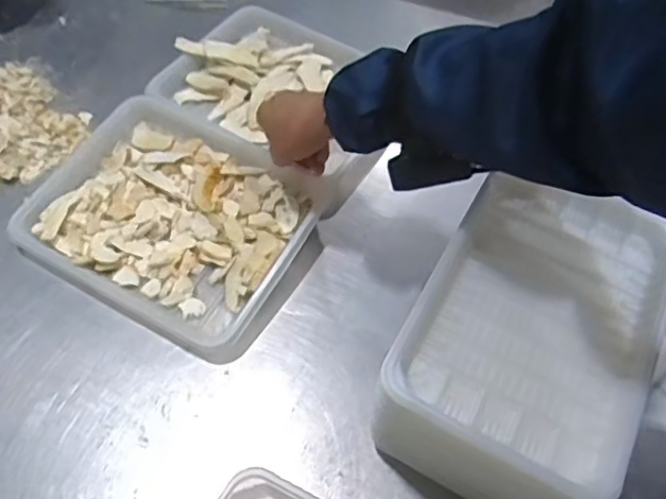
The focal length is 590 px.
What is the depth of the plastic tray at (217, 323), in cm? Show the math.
Edges: (38, 184), (272, 316)
Physical size ~ 27.2 cm
Size in the image = sqrt((272 - 38)**2 + (316 - 184)**2) = 269 px
Depth = focal length * physical size / size in the image = 590 * 27.2 / 269 = 59.7 cm
